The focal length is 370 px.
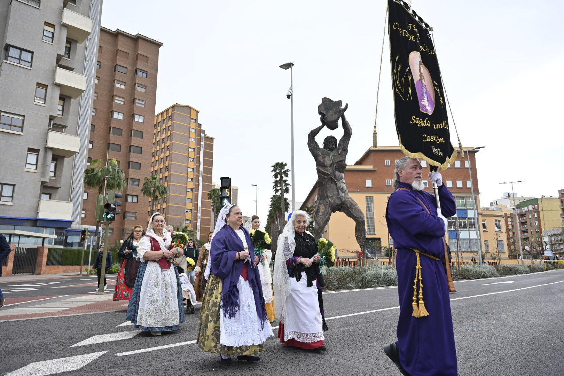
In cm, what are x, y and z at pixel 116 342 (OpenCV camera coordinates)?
(-252, 236, 572)

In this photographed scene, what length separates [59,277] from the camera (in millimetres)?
25016

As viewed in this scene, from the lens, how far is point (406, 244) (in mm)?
3422

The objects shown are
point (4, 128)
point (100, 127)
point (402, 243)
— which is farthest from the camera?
point (100, 127)

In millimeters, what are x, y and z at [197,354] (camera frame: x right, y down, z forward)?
(-1123, 2207, 4965)

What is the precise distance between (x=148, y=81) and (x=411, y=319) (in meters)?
63.3

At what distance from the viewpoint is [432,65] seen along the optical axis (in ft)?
17.6

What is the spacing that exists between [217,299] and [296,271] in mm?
1328

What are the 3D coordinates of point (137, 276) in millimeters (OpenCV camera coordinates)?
(-2535, 1556, 6582)

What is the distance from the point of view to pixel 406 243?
135 inches

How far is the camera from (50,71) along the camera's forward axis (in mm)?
29750

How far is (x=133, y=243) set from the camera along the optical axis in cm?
920

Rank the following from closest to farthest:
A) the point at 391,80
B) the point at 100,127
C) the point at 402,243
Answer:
the point at 402,243 < the point at 391,80 < the point at 100,127

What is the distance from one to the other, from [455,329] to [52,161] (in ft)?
109

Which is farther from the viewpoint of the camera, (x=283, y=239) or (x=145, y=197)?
(x=145, y=197)

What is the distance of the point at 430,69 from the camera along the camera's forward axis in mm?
5289

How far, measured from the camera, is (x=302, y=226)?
594 cm

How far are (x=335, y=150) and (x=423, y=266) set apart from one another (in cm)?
1263

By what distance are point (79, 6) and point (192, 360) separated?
3868 cm

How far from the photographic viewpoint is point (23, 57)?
28.8 meters

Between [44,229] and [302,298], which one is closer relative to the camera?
[302,298]

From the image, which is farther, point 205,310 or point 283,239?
point 283,239

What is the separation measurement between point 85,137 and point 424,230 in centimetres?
4204
